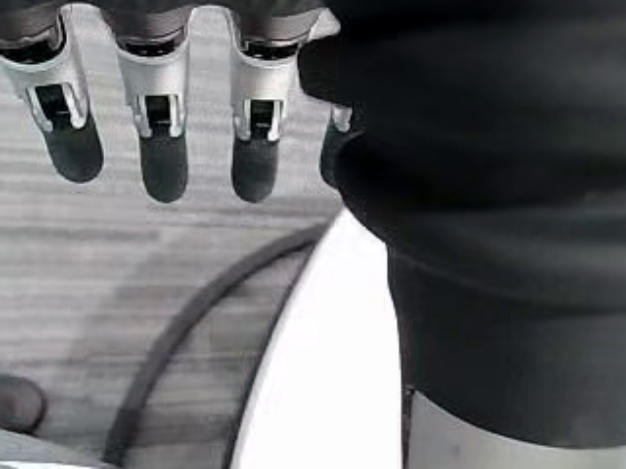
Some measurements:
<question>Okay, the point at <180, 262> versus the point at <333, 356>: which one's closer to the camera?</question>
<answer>The point at <333, 356> is closest.</answer>
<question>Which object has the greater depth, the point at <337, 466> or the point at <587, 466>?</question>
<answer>That's the point at <337, 466>.</answer>
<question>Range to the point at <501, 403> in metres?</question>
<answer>Roughly 0.073 m from the viewpoint.</answer>
